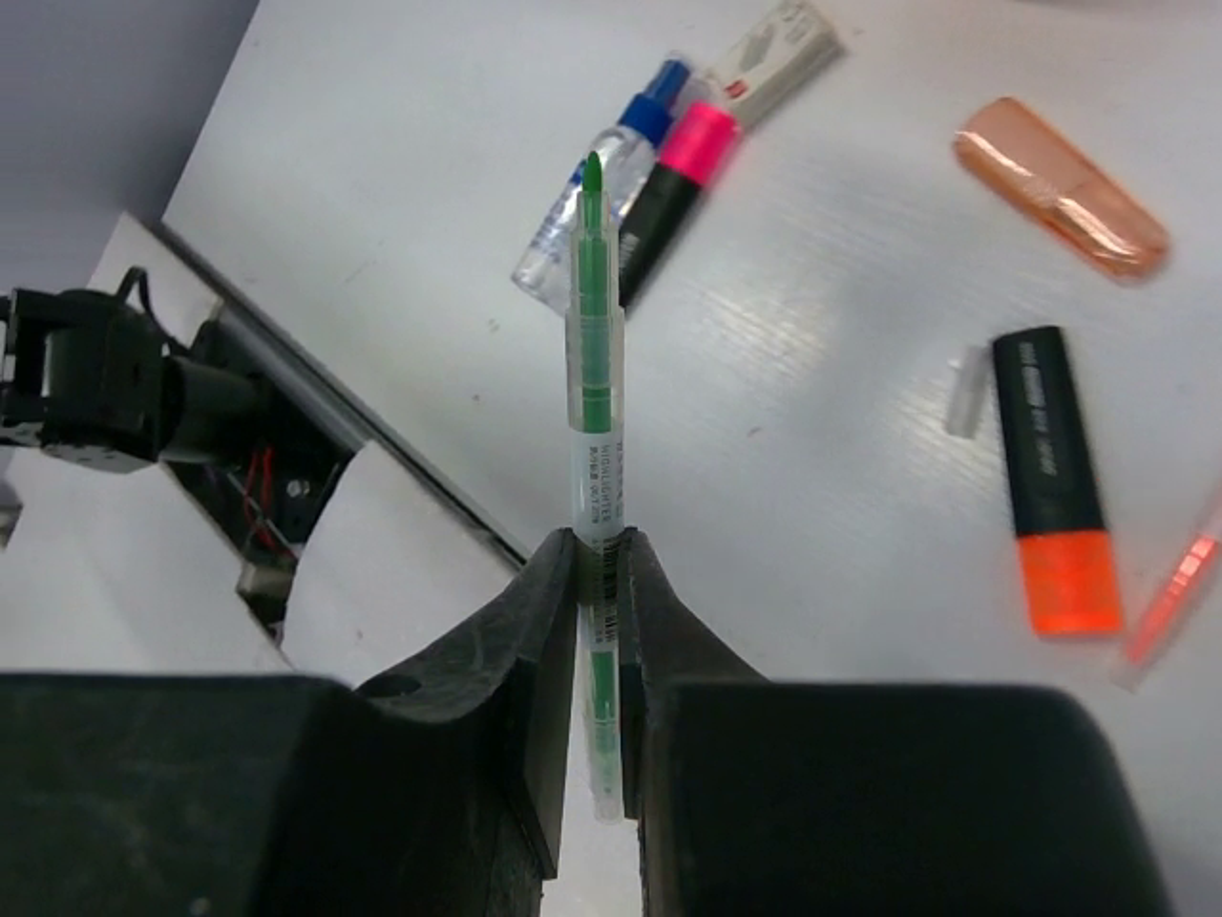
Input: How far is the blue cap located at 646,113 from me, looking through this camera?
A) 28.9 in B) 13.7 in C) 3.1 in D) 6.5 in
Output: B
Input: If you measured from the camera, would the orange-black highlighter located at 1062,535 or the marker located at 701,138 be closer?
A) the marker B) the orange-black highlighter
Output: B
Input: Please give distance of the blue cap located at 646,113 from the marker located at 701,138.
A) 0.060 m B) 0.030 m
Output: B
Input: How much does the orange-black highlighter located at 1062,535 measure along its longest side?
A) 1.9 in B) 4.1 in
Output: B
